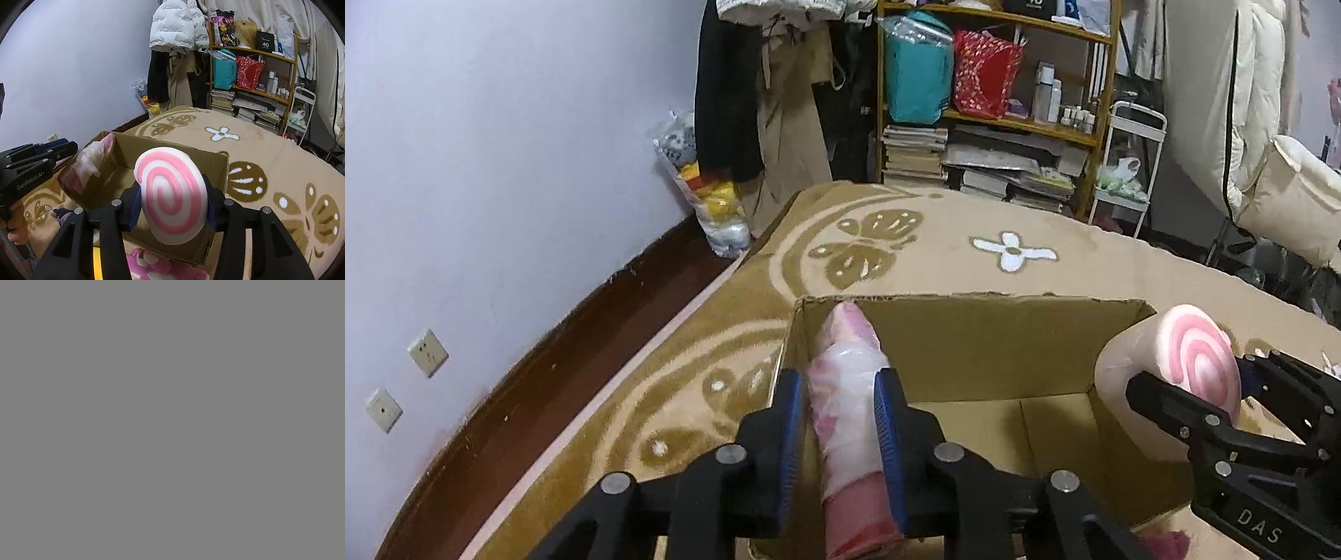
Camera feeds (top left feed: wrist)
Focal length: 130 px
How far does the camera sit from the beige patterned rug near x=280, y=172? Roughly is fine. Answer: Approximately 10 inches
Which of these is closer to the viewer: the pink-and-white swirl cushion near x=172, y=198 or the roll near x=93, y=164? Answer: The pink-and-white swirl cushion
Which object lies further away from the lens, the spot at x=160, y=67 or the spot at x=91, y=215? Answer: The spot at x=160, y=67
I need to know if the spot at x=101, y=73 is closer than 10 inches to the camera. Answer: No
does the spot at x=217, y=60 exceed 15 inches in distance from the camera Answer: Yes
